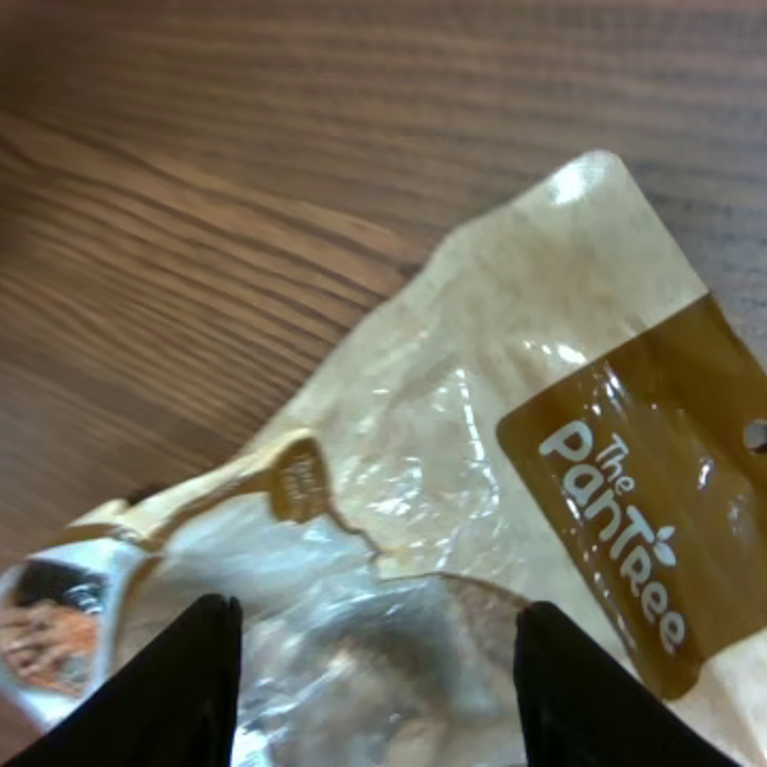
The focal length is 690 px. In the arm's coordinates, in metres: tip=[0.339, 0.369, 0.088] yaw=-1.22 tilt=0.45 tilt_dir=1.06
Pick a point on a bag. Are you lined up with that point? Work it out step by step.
Bag: pixel (699, 544)
Where the gripper would land: (483, 492)
Error right in the image ≈ 0.051 m
Error up in the image ≈ -0.010 m
Image right, in the arm's axes = (cos(yaw), sin(yaw)) = (cos(-1.22), sin(-1.22)) = (0.344, -0.939)
Image up, in the arm's axes = (-sin(yaw), cos(yaw)) = (0.939, 0.344)
Move = error right × image right + error up × image up = 0.051 × (0.344, -0.939) + (-0.010) × (0.939, 0.344) = (0.008, -0.051) m
Goal = tip + move = (0.339, 0.369) + (0.008, -0.051) = (0.347, 0.318) m
Distance to move = √(0.008² + (-0.051)²) = 0.052 m
Lined up (within 0.02 m)? 0.052 ≥ 0.02, so no
